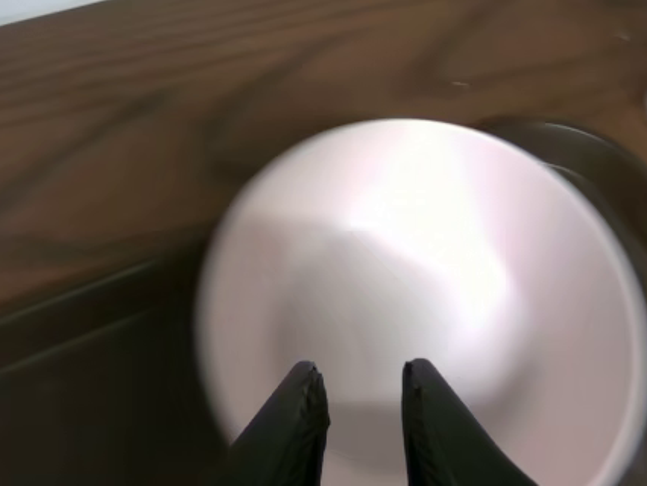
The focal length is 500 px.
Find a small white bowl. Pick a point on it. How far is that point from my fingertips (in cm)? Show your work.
Where the fingertips would meet: pixel (349, 387), depth ≈ 9.5 cm
Small white bowl: pixel (409, 248), depth ≈ 16.8 cm
Forward = object depth - fingertip depth = 16.8 - 9.5 = 7.3 cm
Right of the fingertips ≈ 2.0 cm
Down from the fingertips ≈ -2.2 cm
Total distance = √(forward² + right² + down²) = √(7.3² + 2.0² + (-2.2)²) = 7.9 cm
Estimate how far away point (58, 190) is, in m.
0.192
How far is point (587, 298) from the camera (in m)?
0.148
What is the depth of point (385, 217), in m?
0.166
